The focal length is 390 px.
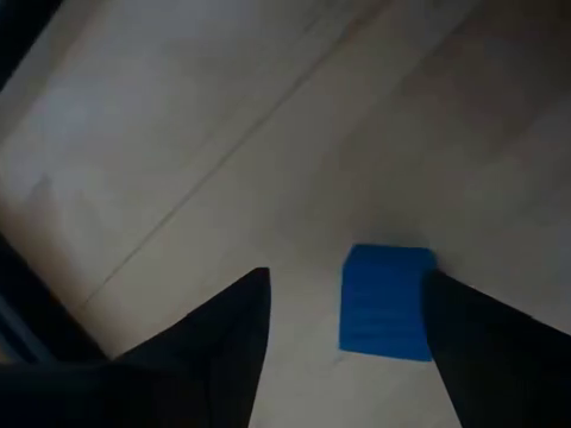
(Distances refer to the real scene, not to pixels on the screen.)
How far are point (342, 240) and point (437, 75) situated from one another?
0.066 metres

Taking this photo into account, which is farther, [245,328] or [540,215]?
[540,215]

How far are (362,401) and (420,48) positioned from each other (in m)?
0.132

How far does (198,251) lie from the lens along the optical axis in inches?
6.24

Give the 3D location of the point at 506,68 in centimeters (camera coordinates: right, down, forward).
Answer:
(7.2, -4.8, 12.1)

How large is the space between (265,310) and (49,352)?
0.393 ft

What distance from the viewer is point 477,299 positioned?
0.264 feet

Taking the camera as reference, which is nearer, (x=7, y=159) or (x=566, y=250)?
(x=566, y=250)

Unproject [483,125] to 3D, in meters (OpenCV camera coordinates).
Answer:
(0.067, -0.030, 0.125)

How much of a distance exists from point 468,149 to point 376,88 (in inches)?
1.49

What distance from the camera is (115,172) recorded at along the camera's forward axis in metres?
0.165

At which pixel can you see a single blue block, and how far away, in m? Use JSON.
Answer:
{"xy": [384, 301], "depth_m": 0.118}

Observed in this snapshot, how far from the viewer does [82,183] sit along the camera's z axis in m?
0.170

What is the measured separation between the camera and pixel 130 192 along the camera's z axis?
6.45 inches

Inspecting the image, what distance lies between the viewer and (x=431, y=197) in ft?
0.432

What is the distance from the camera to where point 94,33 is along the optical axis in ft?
0.524

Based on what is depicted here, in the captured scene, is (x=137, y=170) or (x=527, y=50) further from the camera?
(x=137, y=170)

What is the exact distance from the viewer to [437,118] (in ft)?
0.421
